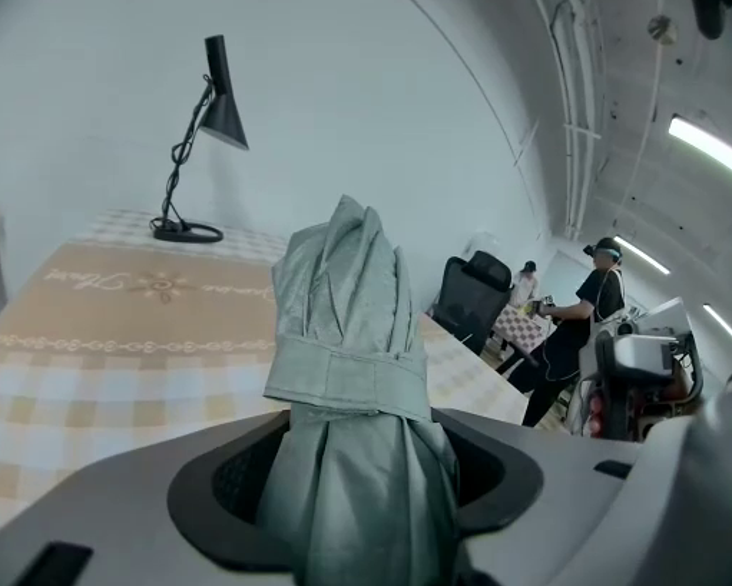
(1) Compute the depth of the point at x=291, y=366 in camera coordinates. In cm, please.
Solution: Roughly 8.7 cm.
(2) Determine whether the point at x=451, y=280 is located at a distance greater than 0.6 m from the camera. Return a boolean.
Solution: true
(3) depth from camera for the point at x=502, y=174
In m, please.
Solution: Roughly 1.699 m.
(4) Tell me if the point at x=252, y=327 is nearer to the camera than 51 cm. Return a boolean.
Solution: true
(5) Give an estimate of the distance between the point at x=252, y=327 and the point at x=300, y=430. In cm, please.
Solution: ~28.0 cm
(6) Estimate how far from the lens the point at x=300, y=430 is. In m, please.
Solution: Roughly 0.078 m from the viewpoint.
